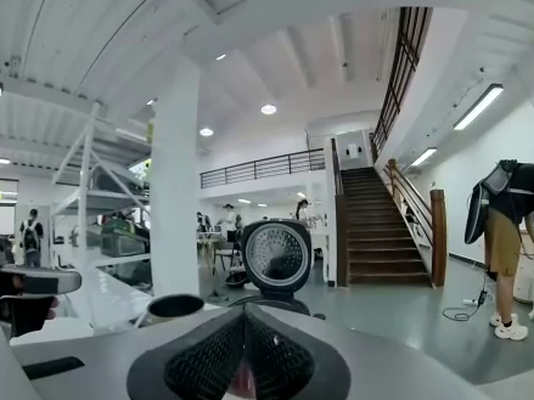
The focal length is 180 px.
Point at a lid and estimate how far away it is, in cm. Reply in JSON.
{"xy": [273, 253], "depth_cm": 64.9}
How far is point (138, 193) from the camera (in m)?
1.228
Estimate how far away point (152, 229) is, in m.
1.176
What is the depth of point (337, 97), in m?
4.993
